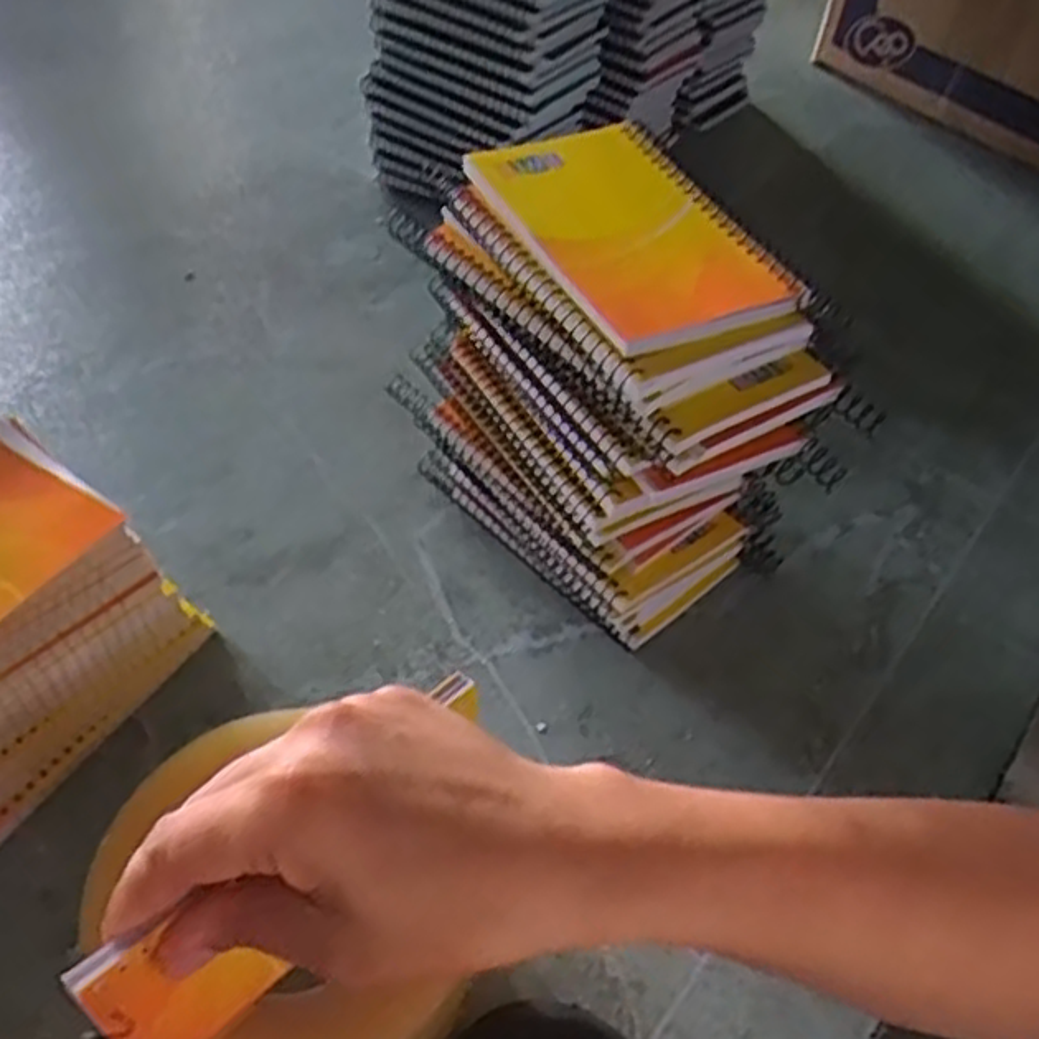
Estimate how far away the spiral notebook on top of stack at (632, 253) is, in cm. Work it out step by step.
Endpoints: (464, 159), (801, 294)
Real span ≈ 13.6 cm
Span in the image = √((801 - 464)² + (294 - 159)²) = 363 px
Focal length ≈ 990 px
Distance = focal length × real span / span in the image = 990 × 13.6 / 363 = 37.1 cm
